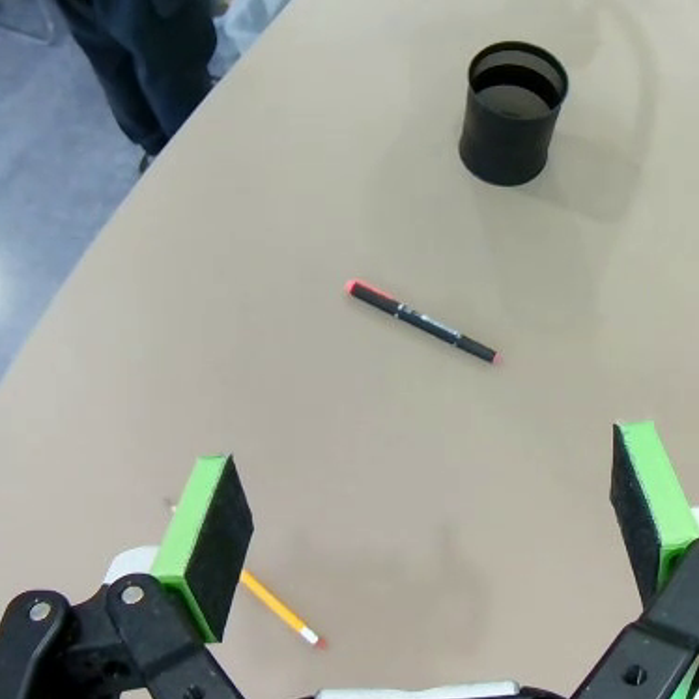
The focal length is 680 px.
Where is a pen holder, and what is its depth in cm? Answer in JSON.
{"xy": [516, 81], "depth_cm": 56.8}
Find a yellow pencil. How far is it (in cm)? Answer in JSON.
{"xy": [296, 623], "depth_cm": 43.7}
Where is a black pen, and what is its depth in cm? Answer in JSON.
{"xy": [359, 290], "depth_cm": 54.7}
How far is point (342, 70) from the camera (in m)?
0.656
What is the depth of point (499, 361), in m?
0.533
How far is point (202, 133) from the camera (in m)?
0.621
